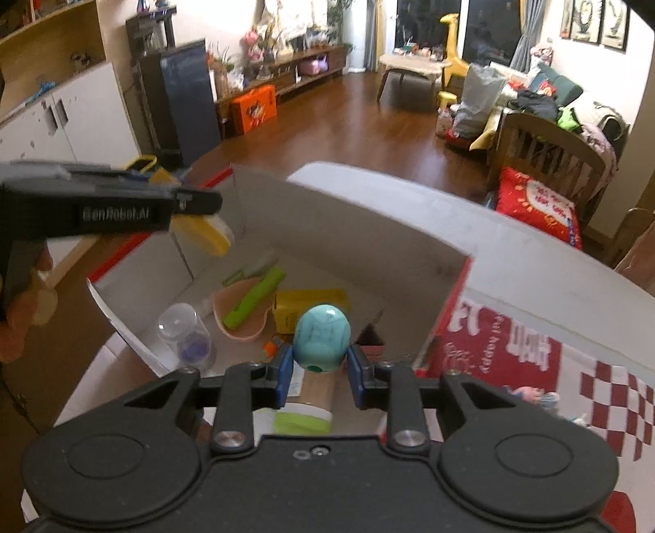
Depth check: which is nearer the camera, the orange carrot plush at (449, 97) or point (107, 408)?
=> not in frame
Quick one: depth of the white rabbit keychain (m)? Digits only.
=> white rabbit keychain not found
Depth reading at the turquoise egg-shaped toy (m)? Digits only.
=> 0.125
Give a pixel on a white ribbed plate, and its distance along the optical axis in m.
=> not found
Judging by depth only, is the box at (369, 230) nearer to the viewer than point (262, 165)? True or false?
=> true
